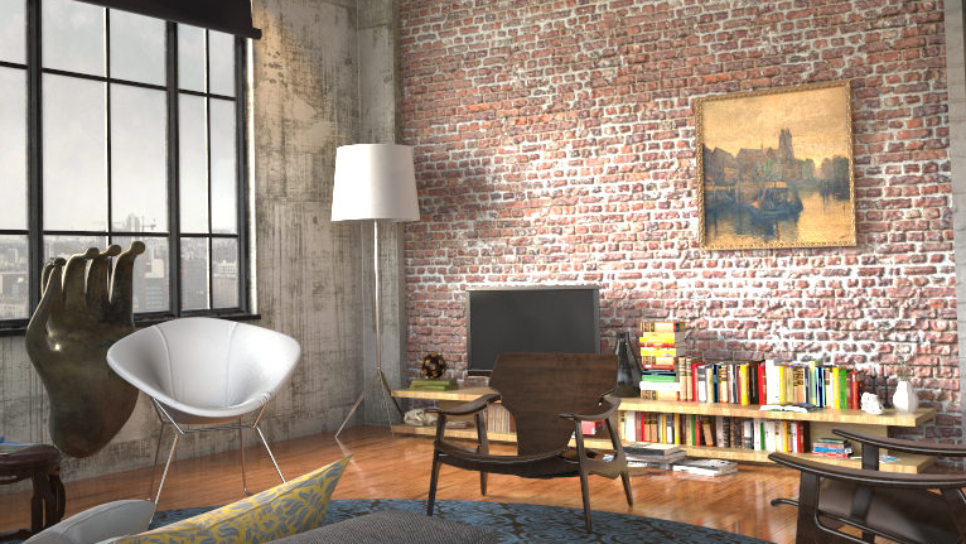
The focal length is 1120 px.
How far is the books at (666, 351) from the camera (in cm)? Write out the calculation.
Edges: (640, 352), (685, 352)
Physical size ≈ 31.3 cm
Size in the image = 685 − 640 = 45 px
Distance from the camera = focal length × physical size ÷ size in the image = 1120 × 31.3 ÷ 45 = 779.0 cm
